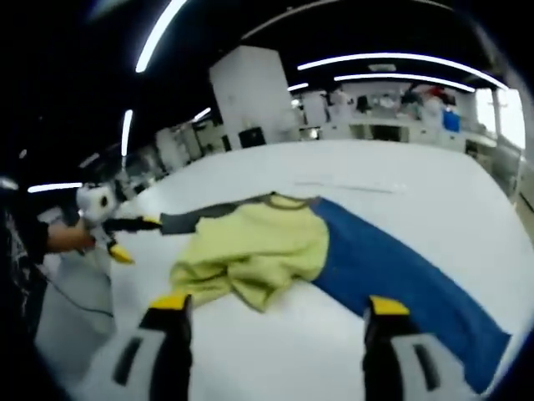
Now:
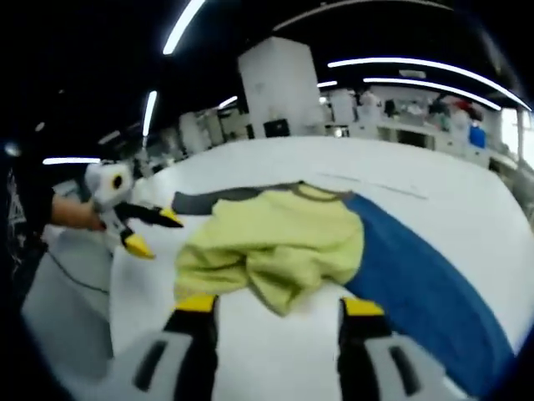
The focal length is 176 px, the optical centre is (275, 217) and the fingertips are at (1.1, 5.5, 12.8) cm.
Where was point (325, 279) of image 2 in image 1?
[296, 278]
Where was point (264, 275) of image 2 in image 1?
[244, 281]
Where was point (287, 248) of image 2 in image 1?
[260, 256]
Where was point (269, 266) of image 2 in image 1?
[246, 273]
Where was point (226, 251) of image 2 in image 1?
[211, 263]
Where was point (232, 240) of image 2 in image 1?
[214, 254]
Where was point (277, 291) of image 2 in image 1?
[255, 293]
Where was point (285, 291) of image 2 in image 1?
[261, 292]
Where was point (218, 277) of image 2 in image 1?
[206, 287]
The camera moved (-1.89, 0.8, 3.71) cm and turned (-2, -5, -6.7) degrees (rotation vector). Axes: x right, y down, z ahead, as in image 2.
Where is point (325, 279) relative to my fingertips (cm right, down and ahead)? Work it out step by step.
Same point in image 1: (296, 278)
Lens distortion: too large to triangulate
Depth ≈ 18.0 cm
Right of the camera ≈ 5.6 cm
Down from the camera ≈ 6.8 cm
From the fingertips = (right, down, depth) - fingertips = (5.6, 6.8, 18.0) - (1.1, 5.5, 12.8) = (4.5, 1.3, 5.2) cm
If I closed now, would that point be between the fingertips? no
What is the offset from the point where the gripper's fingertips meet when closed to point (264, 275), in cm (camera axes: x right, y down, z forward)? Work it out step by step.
Same point in image 1: (244, 281)
Lens distortion: too large to triangulate
Depth ≈ 17.8 cm
Right of the camera ≈ -1.1 cm
Down from the camera ≈ 6.1 cm
From the fingertips = (right, down, depth) - fingertips = (-1.1, 6.1, 17.8) - (1.1, 5.5, 12.8) = (-2.2, 0.6, 5.0) cm
If I closed now, would that point be between the fingertips? no
